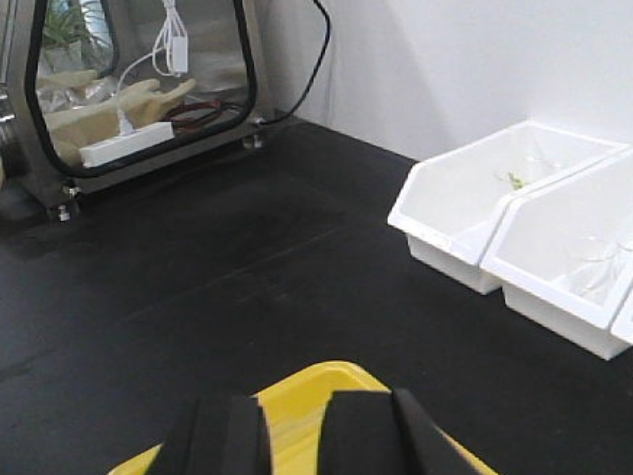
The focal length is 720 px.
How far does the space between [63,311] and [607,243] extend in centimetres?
66.2

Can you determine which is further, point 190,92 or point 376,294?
point 190,92

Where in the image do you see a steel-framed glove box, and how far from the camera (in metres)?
[73, 42], 1.184 metres

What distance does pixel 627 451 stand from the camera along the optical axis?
58.6 centimetres

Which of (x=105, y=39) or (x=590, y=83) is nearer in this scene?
(x=590, y=83)

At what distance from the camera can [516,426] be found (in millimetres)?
626

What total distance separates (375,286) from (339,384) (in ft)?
0.667

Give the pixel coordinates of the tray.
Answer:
[296,436]

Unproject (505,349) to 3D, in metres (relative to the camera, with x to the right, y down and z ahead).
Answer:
(0.186, 0.110, 0.721)

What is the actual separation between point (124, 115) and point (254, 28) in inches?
10.84

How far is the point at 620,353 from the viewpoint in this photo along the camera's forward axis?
68.9 cm

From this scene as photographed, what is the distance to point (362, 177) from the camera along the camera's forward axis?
3.817 feet

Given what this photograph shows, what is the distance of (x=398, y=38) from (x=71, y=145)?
0.555m

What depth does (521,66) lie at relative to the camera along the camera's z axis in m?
0.928

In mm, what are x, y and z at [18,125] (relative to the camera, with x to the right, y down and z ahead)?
(-462, -174, 1108)

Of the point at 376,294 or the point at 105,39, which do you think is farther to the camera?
the point at 105,39

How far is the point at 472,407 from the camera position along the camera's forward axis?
654 millimetres

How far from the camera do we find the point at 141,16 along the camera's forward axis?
120.6 centimetres

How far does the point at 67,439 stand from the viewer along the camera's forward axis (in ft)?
2.272
